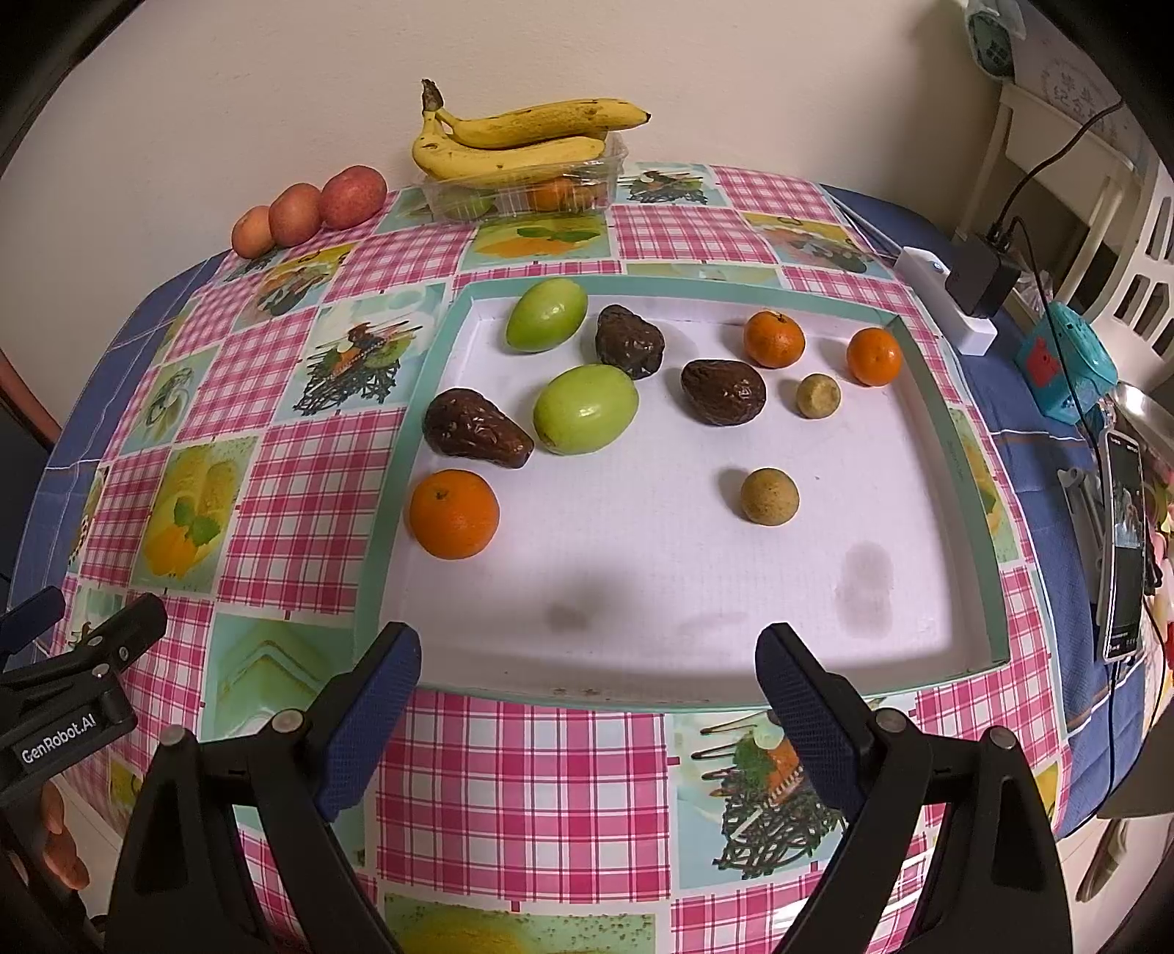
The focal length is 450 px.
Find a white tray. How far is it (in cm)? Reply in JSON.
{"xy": [625, 581], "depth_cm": 19.0}
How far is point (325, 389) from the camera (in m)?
0.261
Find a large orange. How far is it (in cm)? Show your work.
Pixel: (454, 514)
Edge pixels: (433, 473), (473, 554)
Apparent size = √((473 − 433)² + (554 − 473)²) = 90 px
True size ≈ 3.8 cm
Distance from the camera = focal length × true size / apparent size = 450 × 3.8 / 90 = 19.0 cm
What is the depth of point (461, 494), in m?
0.180
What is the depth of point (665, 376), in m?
0.241
